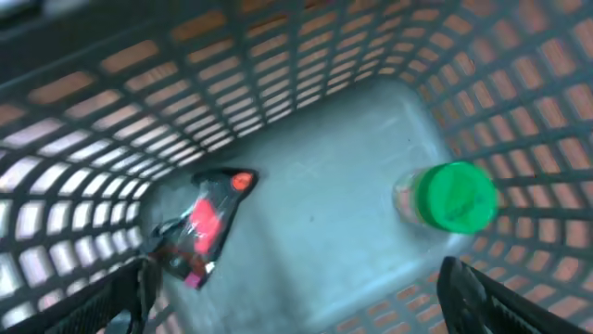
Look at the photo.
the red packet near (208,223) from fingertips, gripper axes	Left by 9 cm, down by 12 cm, forward by 19 cm.
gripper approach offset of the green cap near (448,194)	16 cm.
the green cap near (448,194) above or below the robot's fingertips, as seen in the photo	Above.
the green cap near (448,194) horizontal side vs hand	Right.
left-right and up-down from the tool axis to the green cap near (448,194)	Right by 14 cm, down by 7 cm.
